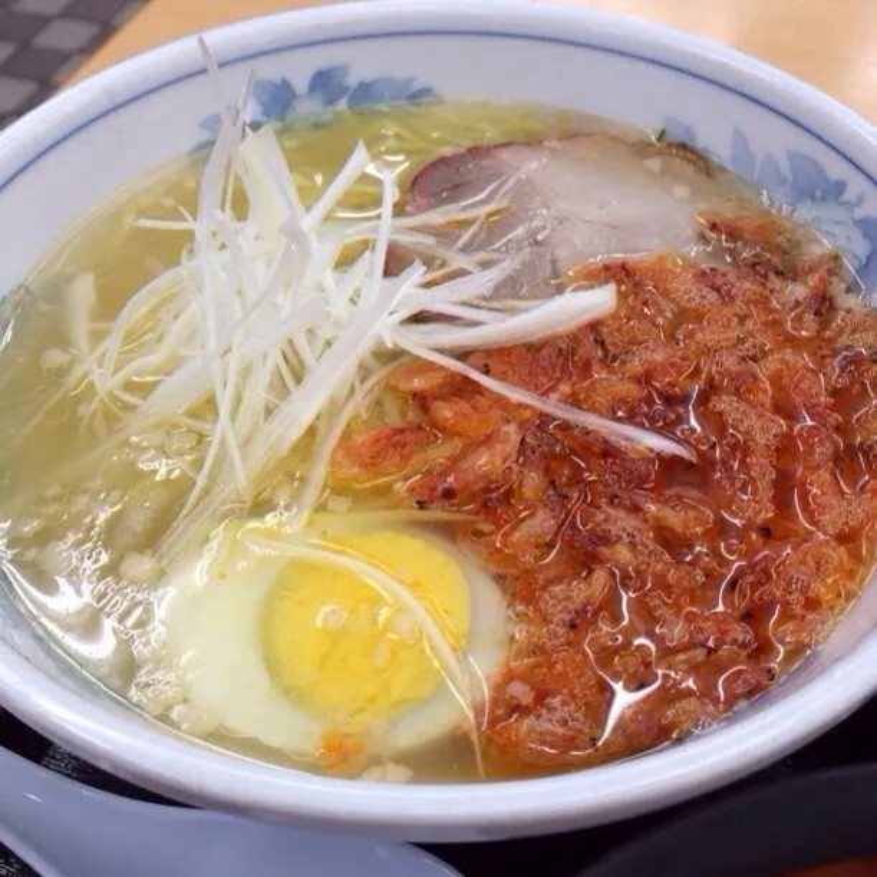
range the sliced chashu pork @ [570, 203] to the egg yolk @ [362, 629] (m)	0.103
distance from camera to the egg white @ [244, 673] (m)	0.238
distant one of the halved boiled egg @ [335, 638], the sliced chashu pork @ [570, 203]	sliced chashu pork
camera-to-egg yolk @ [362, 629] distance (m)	0.240
